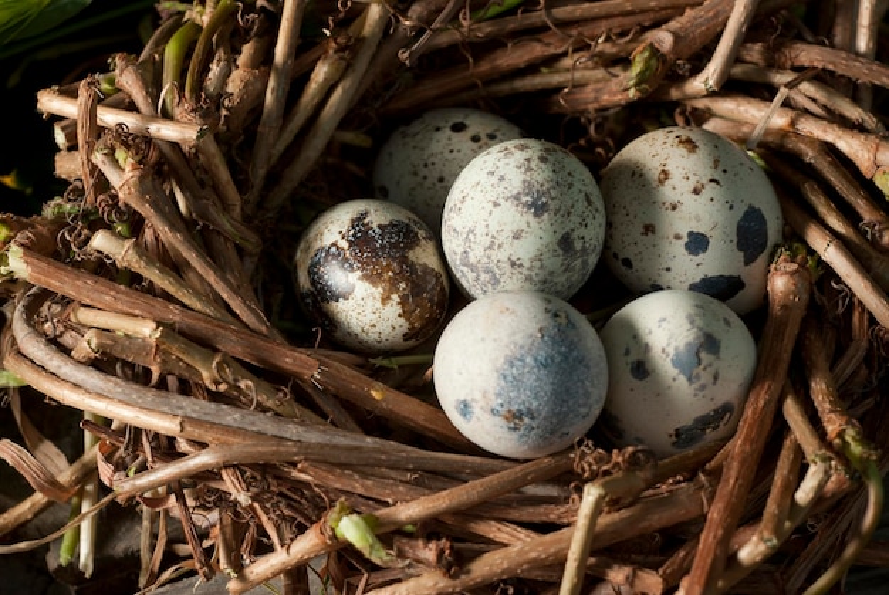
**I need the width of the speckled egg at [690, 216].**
2.8cm

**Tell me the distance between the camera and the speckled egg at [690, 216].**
23.7cm

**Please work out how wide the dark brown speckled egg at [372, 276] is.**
2.6cm

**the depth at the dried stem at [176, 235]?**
22.6cm

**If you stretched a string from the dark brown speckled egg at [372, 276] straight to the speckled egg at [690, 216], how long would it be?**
5.1cm

